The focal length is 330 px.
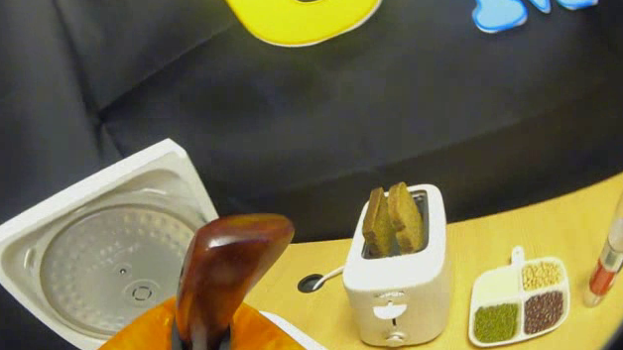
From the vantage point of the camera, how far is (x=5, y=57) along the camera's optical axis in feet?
1.73

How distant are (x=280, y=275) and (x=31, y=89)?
871 mm

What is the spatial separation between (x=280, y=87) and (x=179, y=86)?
0.756 feet

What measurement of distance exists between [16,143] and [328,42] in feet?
2.65

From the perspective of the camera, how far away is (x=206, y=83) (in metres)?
0.62

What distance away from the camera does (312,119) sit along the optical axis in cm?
61.4

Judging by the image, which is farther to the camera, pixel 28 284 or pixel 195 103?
pixel 195 103

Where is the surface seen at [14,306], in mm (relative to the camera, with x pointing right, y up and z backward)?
(-749, -444, -511)

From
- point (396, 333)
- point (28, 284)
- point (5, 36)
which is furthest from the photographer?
point (5, 36)

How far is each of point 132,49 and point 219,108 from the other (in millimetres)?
277

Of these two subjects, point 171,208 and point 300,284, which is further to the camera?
point 300,284

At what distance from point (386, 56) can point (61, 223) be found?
0.55m

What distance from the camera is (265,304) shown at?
23.24 inches

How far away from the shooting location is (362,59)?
54.0cm

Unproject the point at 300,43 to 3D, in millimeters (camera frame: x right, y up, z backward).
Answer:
(-6, 273, -550)

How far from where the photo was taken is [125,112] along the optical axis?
67.3cm

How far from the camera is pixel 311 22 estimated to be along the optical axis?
52.5cm

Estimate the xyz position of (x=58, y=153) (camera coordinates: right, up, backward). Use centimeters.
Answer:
(-65.6, 6.3, -64.5)

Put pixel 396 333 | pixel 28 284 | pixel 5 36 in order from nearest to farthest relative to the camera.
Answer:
pixel 28 284, pixel 396 333, pixel 5 36

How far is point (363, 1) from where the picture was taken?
1.595 ft

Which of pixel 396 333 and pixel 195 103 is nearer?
pixel 396 333

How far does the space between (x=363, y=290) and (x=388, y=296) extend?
0.106ft

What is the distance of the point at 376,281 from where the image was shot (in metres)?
0.35
